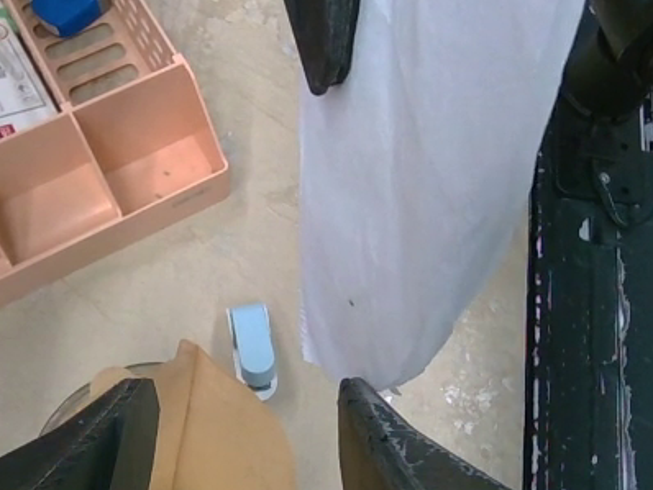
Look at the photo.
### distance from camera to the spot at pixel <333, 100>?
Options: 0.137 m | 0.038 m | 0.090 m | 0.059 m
0.137 m

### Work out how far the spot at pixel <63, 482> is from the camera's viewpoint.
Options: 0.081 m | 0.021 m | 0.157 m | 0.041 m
0.081 m

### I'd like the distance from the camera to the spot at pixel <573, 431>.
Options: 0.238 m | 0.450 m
0.450 m

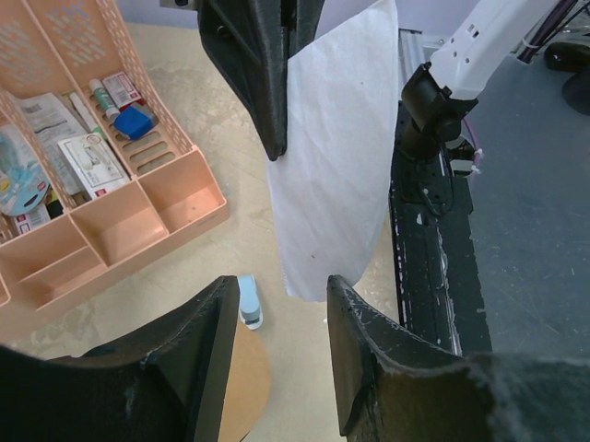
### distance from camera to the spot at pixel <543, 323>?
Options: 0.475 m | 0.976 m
0.475 m

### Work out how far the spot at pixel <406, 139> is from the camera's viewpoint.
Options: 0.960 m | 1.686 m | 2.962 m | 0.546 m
0.546 m

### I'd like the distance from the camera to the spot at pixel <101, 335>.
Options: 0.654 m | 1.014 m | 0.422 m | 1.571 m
0.422 m

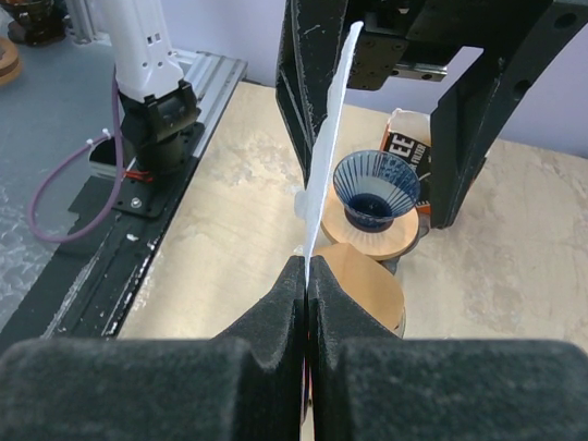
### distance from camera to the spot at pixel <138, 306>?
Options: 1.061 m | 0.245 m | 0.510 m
0.510 m

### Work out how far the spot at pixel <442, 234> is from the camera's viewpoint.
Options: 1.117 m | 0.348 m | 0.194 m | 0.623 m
0.623 m

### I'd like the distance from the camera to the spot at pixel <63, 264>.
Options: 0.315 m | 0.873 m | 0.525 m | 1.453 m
0.525 m

